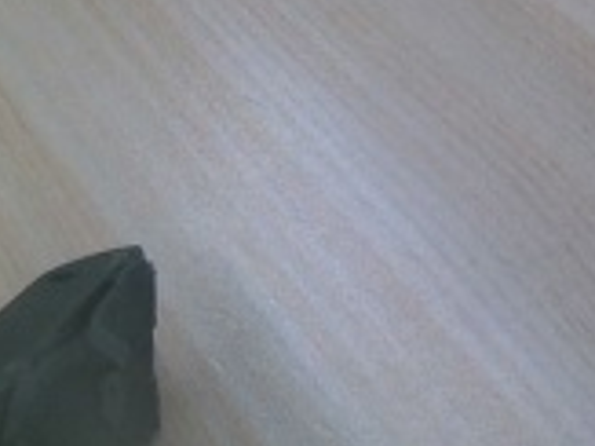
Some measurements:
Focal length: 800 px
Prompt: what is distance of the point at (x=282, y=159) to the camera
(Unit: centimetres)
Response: 12.6 cm, roughly.

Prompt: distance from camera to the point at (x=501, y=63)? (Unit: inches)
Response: The depth is 5.1 in.

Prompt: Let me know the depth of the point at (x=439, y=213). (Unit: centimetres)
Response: It's roughly 11.8 cm from the lens.

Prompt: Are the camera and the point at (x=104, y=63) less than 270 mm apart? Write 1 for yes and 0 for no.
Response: 1

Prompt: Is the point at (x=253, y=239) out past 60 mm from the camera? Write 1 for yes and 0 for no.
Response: 1

